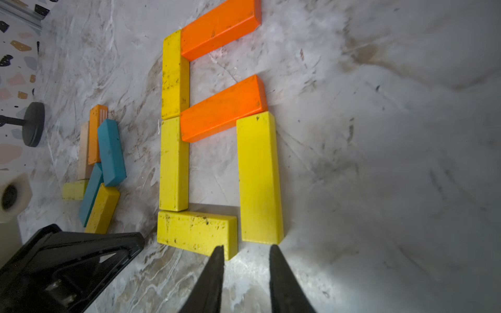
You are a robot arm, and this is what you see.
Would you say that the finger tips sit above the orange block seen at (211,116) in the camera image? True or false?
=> false
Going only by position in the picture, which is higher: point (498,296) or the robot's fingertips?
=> the robot's fingertips
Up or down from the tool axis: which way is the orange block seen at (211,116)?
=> up
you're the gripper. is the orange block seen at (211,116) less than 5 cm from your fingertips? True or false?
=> false
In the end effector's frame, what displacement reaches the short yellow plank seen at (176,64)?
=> 7.8 cm to the left, 8.5 cm up, 14.6 cm forward
